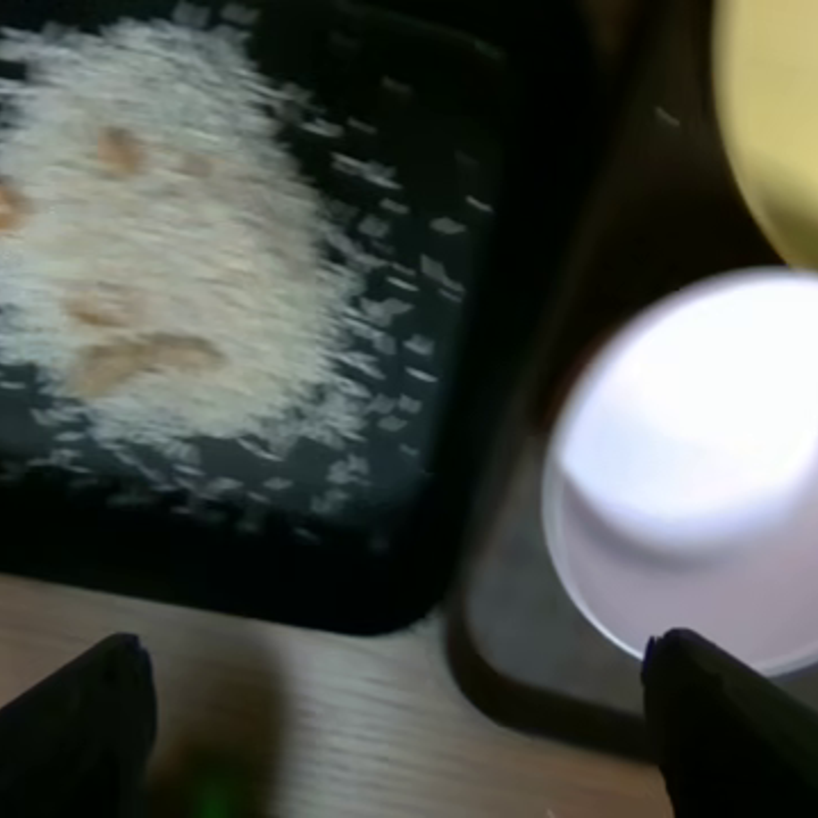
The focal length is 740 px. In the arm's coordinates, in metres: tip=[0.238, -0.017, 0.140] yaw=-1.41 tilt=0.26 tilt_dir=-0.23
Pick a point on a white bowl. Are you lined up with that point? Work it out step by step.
White bowl: pixel (748, 489)
Where the gripper would land: (345, 418)
Offset right in the picture ≈ 0.139 m
Offset up in the picture ≈ -0.027 m
Picture right, in the arm's axes = (cos(yaw), sin(yaw)) = (cos(-1.41), sin(-1.41)) = (0.160, -0.987)
Picture up, in the arm's axes = (-sin(yaw), cos(yaw)) = (0.987, 0.160)
Move = offset right × picture right + offset up × picture up = 0.139 × (0.160, -0.987) + (-0.027) × (0.987, 0.160) = (-0.004, -0.142) m
Target = tip + move = (0.238, -0.017) + (-0.004, -0.142) = (0.234, -0.159) m
Distance to move = √((-0.004)² + (-0.142)²) = 0.142 m
Lined up (within 0.02 m)? 0.142 ≥ 0.02, so no
